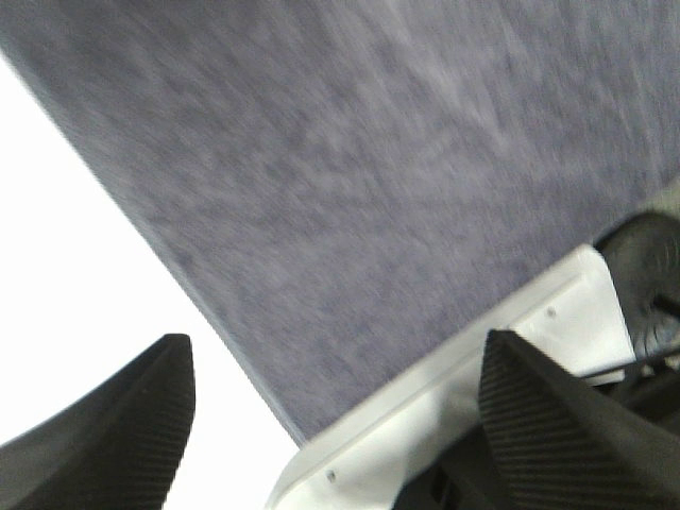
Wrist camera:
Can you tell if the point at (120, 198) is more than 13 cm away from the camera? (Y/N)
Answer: Y
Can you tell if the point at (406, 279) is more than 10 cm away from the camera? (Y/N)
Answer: Y
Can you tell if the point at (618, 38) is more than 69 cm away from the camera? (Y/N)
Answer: N
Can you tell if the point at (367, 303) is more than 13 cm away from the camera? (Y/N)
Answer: Y
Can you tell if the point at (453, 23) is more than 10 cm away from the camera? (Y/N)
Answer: Y
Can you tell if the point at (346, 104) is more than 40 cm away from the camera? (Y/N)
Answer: N
